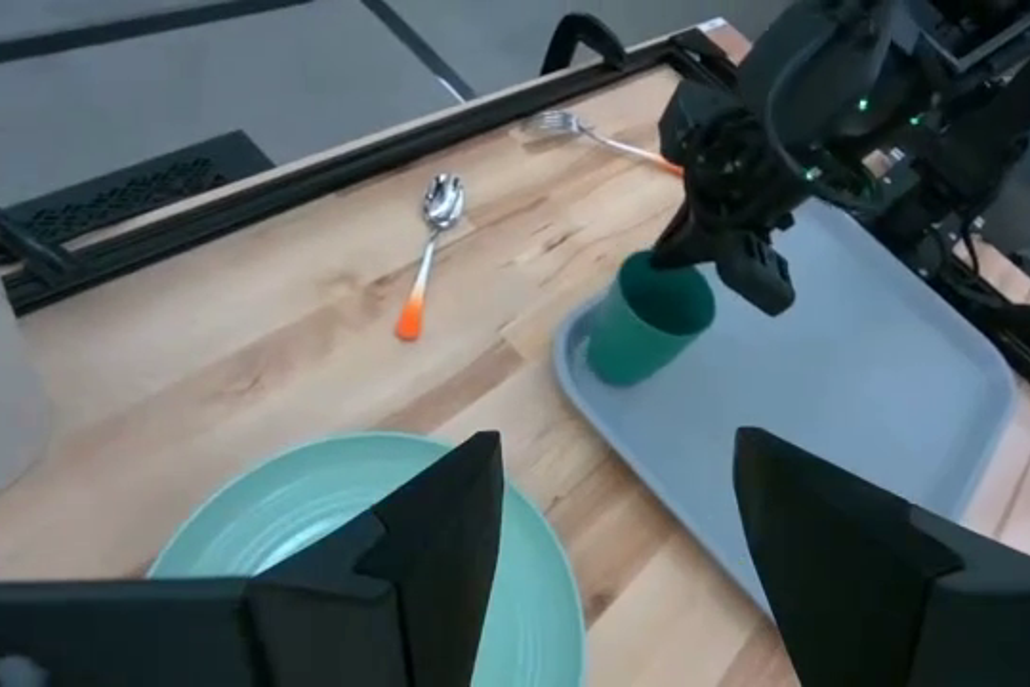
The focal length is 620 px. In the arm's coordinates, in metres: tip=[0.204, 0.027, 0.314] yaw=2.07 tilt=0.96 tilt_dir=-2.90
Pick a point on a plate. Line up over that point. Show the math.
Plate: pixel (285, 504)
Going straight down, the gripper lands at: (393, 659)
Offset right in the picture ≈ -0.079 m
Offset up in the picture ≈ 0.081 m
Picture right, in the arm's axes = (cos(yaw), sin(yaw)) = (cos(2.07), sin(2.07)) = (-0.479, 0.878)
Picture up, in the arm's axes = (-sin(yaw), cos(yaw)) = (-0.878, -0.479)
Move = offset right · picture right + offset up · picture up = -0.079 · (-0.479, 0.878) + 0.081 · (-0.878, -0.479) = (-0.033, -0.108) m
New position = tip + move = (0.204, 0.027) + (-0.033, -0.108) = (0.171, -0.081) m
Distance to move = √((-0.033)² + (-0.108)²) = 0.113 m
Lined up before the move (within 0.02 m)? 0.113 ≥ 0.02, so no
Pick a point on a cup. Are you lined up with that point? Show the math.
Cup: pixel (679, 302)
Going straight down, the gripper lands at: (393, 659)
Offset right in the picture ≈ 0.172 m
Offset up in the picture ≈ 0.244 m
Picture right, in the arm's axes = (cos(yaw), sin(yaw)) = (cos(2.07), sin(2.07)) = (-0.479, 0.878)
Picture up, in the arm's axes = (-sin(yaw), cos(yaw)) = (-0.878, -0.479)
Move = offset right · picture right + offset up · picture up = 0.172 · (-0.479, 0.878) + 0.244 · (-0.878, -0.479) = (-0.297, 0.034) m
New position = tip + move = (0.204, 0.027) + (-0.297, 0.034) = (-0.093, 0.061) m
Distance to move = √((-0.297)² + 0.034²) = 0.299 m
Lined up (within 0.02 m)? 0.299 ≥ 0.02, so no
